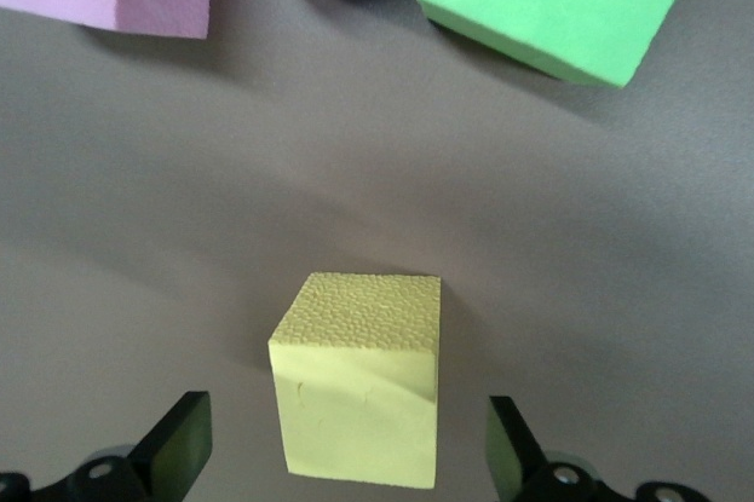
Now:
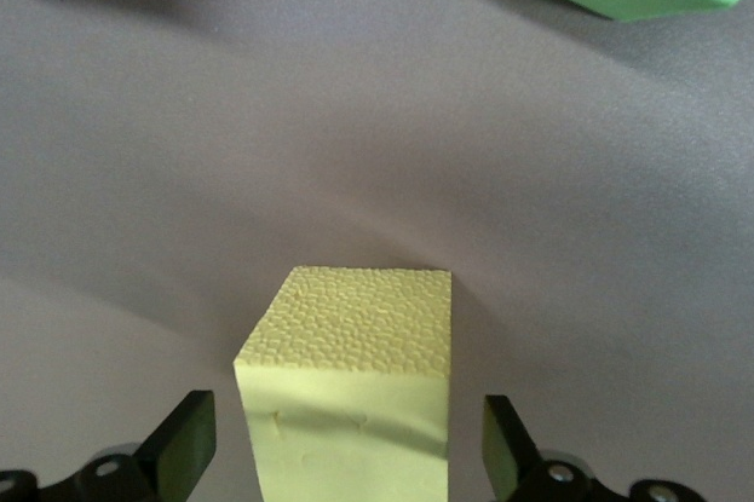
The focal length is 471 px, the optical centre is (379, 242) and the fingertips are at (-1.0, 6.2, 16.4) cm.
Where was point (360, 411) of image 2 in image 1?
[366, 382]
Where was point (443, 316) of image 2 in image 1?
[432, 310]
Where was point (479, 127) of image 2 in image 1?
[463, 161]
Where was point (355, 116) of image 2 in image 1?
[363, 151]
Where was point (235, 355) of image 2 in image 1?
[268, 337]
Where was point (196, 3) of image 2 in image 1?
[241, 63]
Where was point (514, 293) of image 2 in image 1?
[493, 295]
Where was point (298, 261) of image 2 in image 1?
[314, 268]
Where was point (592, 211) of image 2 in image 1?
[554, 228]
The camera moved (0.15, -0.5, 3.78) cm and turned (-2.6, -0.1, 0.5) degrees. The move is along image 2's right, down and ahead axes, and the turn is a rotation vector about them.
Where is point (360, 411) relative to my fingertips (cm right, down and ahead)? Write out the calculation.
Same point in image 1: (366, 382)
Lens distortion: small
With the camera's turn undone = (366, 382) rotated by (2.6, 0.1, -0.5) degrees = (368, 359)
Disparity in y = 359 - 411 = -52 px
Pixels from centre = 359 - 242 = 117 px
Depth = (focal length * move down - pixels from centre * move ahead) / disparity = (471 * (-0.5) - 117 * 3.78) / (-52) = (-235.5 - 442.26) / (-52) = -677.76 / (-52) = 13.0 cm
Right of the camera = (x - centre x) * depth / focal length = (360 - 379) * 13.0 / 471 = -0.5 cm
Down from the camera = (y - centre y) * depth / focal length = (411 - 242) * 13.0 / 471 = 4.7 cm
Offset = (right, down, depth) - fingertips = (-0.5, 4.7, 13.0) - (-1.0, 6.2, 16.4) = (0.5, -1.5, -3.4) cm
Between the fingers? maybe
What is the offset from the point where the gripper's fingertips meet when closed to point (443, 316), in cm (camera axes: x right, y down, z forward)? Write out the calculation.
Same point in image 1: (432, 310)
Lens distortion: small
With the camera's turn undone = (432, 310) rotated by (2.6, 0.1, -0.5) degrees = (433, 288)
Disparity in y = 288 - 316 = -28 px
Pixels from centre = 288 - 242 = 46 px
Depth = (focal length * move down - pixels from centre * move ahead) / disparity = (471 * (-0.5) - 46 * 3.78) / (-28) = (-235.5 - 173.88) / (-28) = -409.38 / (-28) = 14.6 cm
Right of the camera = (x - centre x) * depth / focal length = (443 - 379) * 14.6 / 471 = 2.0 cm
Down from the camera = (y - centre y) * depth / focal length = (316 - 242) * 14.6 / 471 = 2.3 cm
Offset = (right, down, depth) - fingertips = (2.0, 2.3, 14.6) - (-1.0, 6.2, 16.4) = (3.0, -3.9, -1.8) cm
Between the fingers? no
